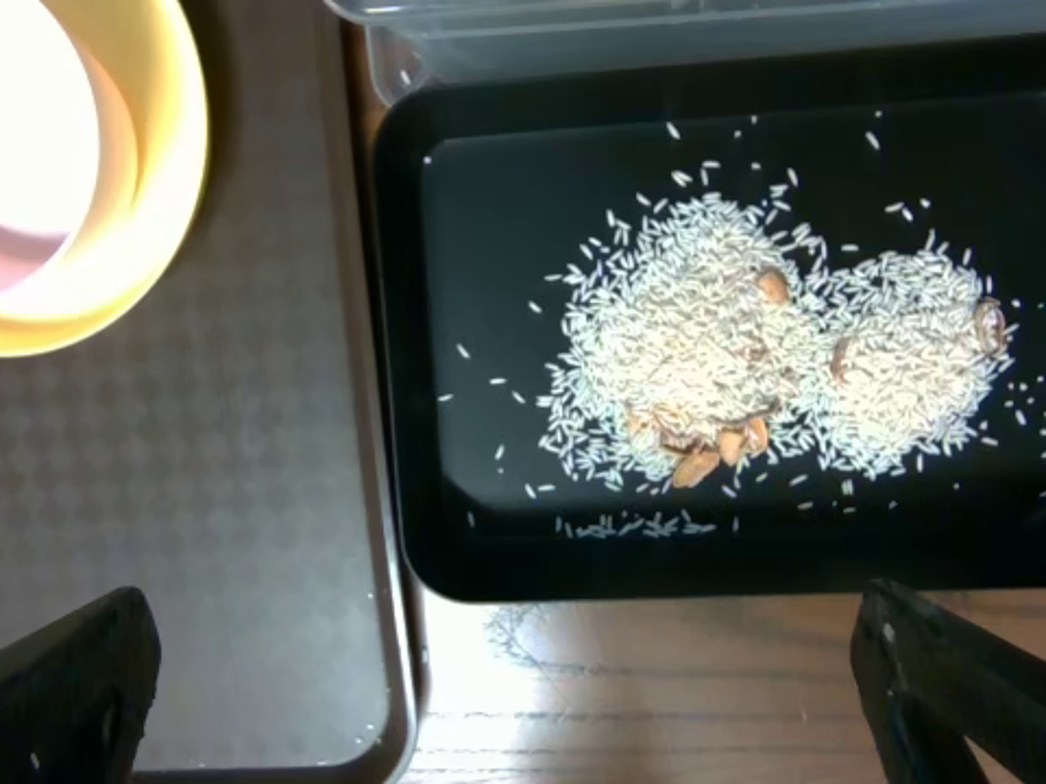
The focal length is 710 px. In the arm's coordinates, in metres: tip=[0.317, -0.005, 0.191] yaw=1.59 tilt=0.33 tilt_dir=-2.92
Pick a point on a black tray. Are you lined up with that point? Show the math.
Black tray: pixel (1031, 116)
Going straight down, the gripper lands at: (526, 419)
Error right in the picture ≈ 0.188 m
Error up in the picture ≈ 0.118 m
Picture right, in the arm's axes = (cos(yaw), sin(yaw)) = (cos(1.59), sin(1.59)) = (-0.019, 1.000)
Picture up, in the arm's axes = (-sin(yaw), cos(yaw)) = (-1.000, -0.019)
Move = error right × picture right + error up × picture up = 0.188 × (-0.019, 1.000) + 0.118 × (-1.000, -0.019) = (-0.122, 0.186) m
New position = tip + move = (0.317, -0.005) + (-0.122, 0.186) = (0.195, 0.181) m
Distance to move = √((-0.122)² + 0.186²) = 0.222 m
Lined up (within 0.02 m)? 0.222 ≥ 0.02, so no
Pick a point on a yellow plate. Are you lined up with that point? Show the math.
Yellow plate: pixel (131, 31)
Going straight down, the gripper lands at: (526, 419)
Error right in the picture ≈ -0.156 m
Error up in the picture ≈ 0.154 m
Picture right, in the arm's axes = (cos(yaw), sin(yaw)) = (cos(1.59), sin(1.59)) = (-0.019, 1.000)
Picture up, in the arm's axes = (-sin(yaw), cos(yaw)) = (-1.000, -0.019)
Move = error right × picture right + error up × picture up = -0.156 × (-0.019, 1.000) + 0.154 × (-1.000, -0.019) = (-0.151, -0.159) m
New position = tip + move = (0.317, -0.005) + (-0.151, -0.159) = (0.166, -0.164) m
Distance to move = √((-0.151)² + (-0.159)²) = 0.219 m
Lined up (within 0.02 m)? 0.219 ≥ 0.02, so no
